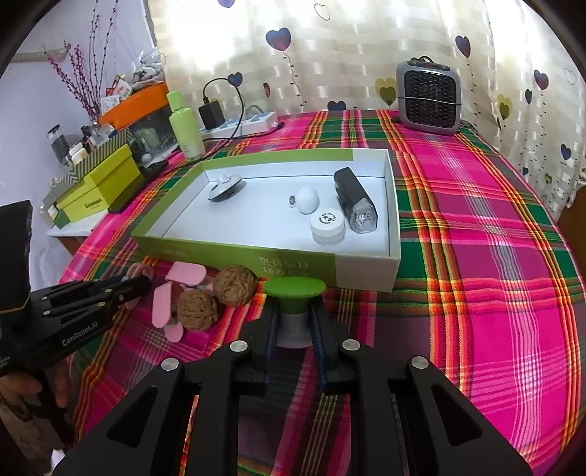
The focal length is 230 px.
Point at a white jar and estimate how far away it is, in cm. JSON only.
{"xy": [327, 229], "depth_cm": 16.1}
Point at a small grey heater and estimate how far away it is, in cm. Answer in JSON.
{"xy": [428, 96], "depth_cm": 25.9}
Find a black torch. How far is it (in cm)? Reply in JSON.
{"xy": [355, 200], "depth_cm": 16.6}
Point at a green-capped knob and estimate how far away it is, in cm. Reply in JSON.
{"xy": [296, 289], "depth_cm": 11.1}
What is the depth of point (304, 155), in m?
0.232
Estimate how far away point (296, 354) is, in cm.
12.4
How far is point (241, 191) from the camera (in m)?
0.260
